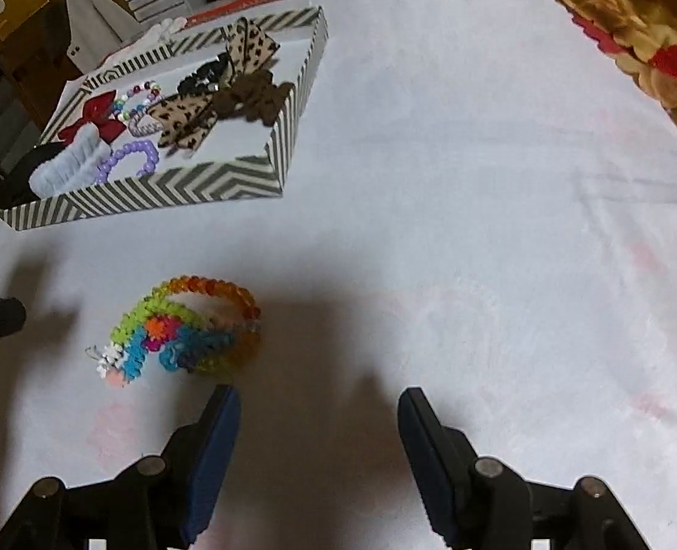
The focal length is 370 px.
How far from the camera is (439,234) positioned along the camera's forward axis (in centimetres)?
19.1

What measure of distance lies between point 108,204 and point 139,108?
0.149 metres

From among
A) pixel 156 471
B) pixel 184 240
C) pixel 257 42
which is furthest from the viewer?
pixel 257 42

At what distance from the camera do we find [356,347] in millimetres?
170

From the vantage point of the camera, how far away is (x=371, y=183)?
21.6cm

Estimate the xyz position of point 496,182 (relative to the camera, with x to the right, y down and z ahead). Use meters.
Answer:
(0.093, -0.056, 0.201)

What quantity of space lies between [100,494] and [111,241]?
22.4cm

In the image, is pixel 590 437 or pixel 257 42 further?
pixel 257 42

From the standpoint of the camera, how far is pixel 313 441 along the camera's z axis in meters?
0.152

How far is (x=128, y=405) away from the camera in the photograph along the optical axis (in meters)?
0.174

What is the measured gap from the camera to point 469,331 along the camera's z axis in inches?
6.44

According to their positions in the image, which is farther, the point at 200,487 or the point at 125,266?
the point at 125,266

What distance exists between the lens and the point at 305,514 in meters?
0.136

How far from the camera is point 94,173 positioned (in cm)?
27.7

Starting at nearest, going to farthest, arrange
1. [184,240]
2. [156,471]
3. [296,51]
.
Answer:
1. [156,471]
2. [184,240]
3. [296,51]

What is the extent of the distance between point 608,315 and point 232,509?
0.676 ft

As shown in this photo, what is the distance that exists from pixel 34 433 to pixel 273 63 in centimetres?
36.9

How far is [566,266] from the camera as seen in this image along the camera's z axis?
16.9cm

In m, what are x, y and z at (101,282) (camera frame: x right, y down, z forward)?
(-0.165, 0.003, 0.222)

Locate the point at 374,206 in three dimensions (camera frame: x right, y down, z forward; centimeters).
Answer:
(2.0, -3.9, 20.7)

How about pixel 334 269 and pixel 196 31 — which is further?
pixel 196 31

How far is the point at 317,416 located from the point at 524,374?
96mm

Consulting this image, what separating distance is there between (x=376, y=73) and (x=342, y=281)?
19.5 cm
